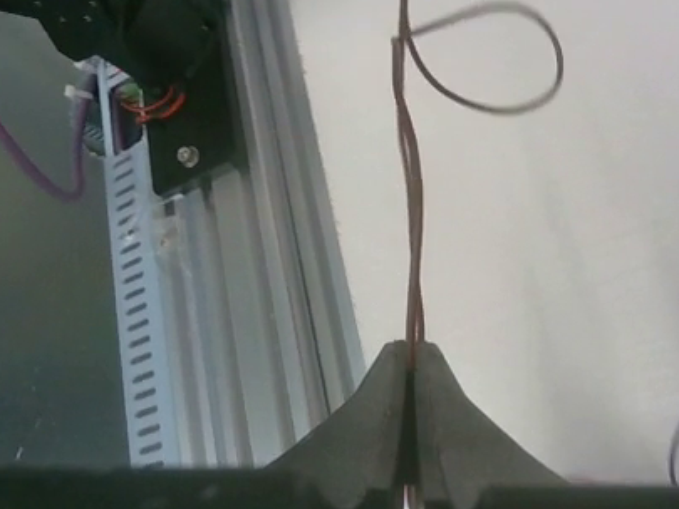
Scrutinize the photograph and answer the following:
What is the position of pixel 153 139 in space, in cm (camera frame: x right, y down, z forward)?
(-12.2, -7.5, 45.4)

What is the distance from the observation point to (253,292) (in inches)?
15.33

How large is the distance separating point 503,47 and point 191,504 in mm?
353

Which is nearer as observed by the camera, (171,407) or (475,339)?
(475,339)

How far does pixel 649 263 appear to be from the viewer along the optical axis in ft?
0.927

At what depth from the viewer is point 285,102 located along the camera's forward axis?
418 mm

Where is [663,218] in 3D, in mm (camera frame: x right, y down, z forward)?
(147, -17, 285)

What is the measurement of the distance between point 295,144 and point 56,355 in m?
0.221

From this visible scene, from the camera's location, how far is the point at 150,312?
16.79 inches

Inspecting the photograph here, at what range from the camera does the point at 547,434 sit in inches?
11.24

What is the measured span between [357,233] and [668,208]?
16.1 cm

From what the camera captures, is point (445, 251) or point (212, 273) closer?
point (445, 251)

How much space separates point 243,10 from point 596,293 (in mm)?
305

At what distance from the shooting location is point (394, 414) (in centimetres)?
10.1

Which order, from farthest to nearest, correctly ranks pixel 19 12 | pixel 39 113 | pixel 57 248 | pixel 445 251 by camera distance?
1. pixel 39 113
2. pixel 57 248
3. pixel 19 12
4. pixel 445 251

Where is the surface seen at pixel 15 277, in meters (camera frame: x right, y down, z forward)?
(-0.236, 0.017, 0.506)

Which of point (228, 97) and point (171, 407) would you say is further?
point (228, 97)

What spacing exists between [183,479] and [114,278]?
0.441 m

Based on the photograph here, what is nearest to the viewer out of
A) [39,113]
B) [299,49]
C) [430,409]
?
[430,409]

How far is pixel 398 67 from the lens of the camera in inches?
15.03

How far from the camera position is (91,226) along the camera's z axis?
0.478 m

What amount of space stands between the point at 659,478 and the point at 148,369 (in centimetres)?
29.8

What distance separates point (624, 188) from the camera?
29.7 centimetres
